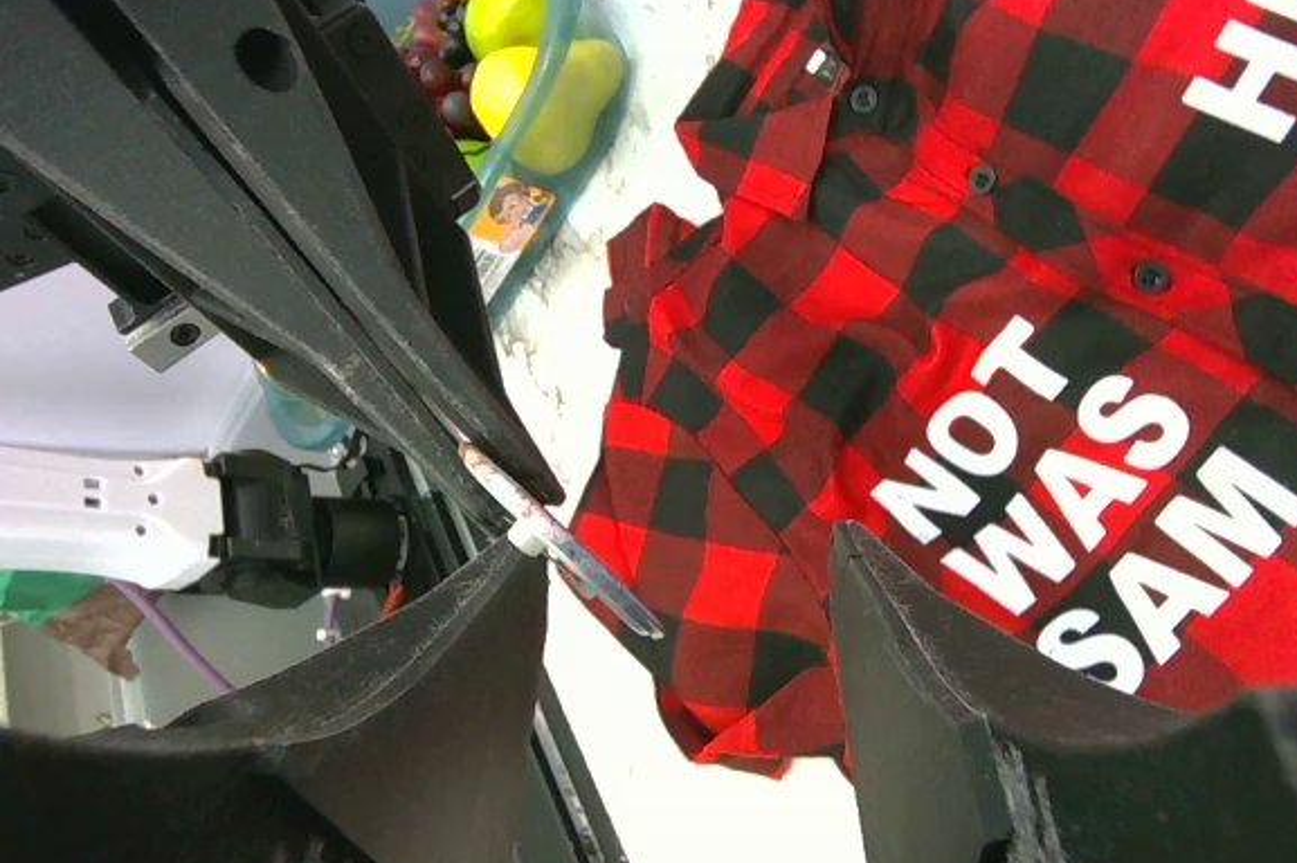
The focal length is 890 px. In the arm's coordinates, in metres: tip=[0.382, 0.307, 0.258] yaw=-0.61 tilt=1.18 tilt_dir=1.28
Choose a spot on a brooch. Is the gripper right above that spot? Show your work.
Brooch: at (563, 549)
Going straight down, the gripper lands at: (1080, 571)
Gap right in the picture: about -0.005 m
Gap up in the picture: about -0.002 m
Picture right, in the arm's axes = (cos(yaw), sin(yaw)) = (cos(-0.61), sin(-0.61)) = (0.820, -0.573)
Picture up, in the arm's axes = (-sin(yaw), cos(yaw)) = (0.573, 0.820)
Move = gap right * picture right + gap up * picture up = -0.005 * (0.820, -0.573) + (-0.002) * (0.573, 0.820) = (-0.005, 0.001) m
New position = tip + move = (0.382, 0.307) + (-0.005, 0.001) = (0.377, 0.308) m
Distance to move = sqrt((-0.005)^2 + 0.001^2) = 0.005 m
Lined up (within 0.02 m)? 0.005 < 0.02, so yes
